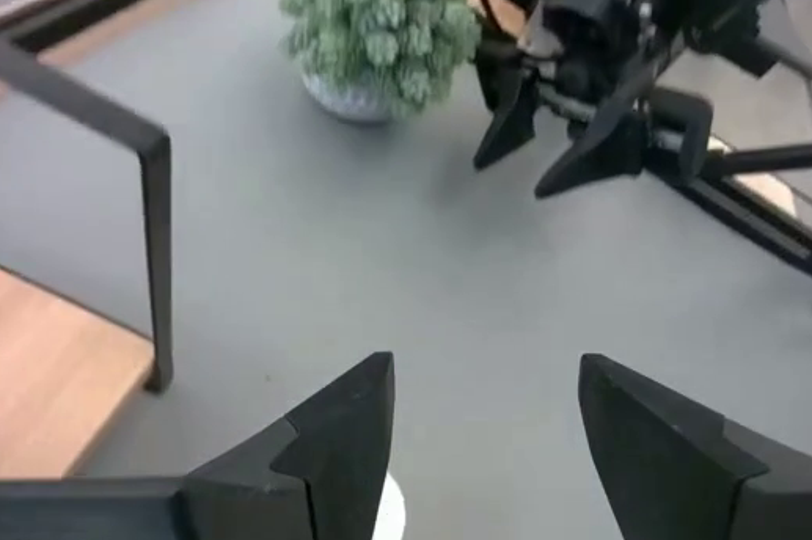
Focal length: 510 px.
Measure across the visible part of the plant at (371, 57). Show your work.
Physical span ≈ 12.6 cm
Edge pixels: (292, 57), (470, 57)
Span in the image = 470 - 292 = 178 px
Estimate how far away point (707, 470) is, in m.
0.063
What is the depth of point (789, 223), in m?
0.605
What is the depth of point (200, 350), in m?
0.283
